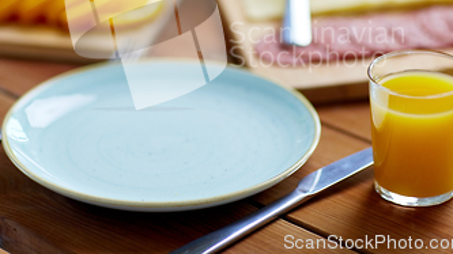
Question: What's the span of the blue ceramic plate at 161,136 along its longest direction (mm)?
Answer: 210 mm

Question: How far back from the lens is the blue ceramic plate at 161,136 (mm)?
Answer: 764 mm

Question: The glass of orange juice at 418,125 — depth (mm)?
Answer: 699 mm

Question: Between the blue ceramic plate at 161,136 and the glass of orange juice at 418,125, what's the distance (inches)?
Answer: 6.9 in

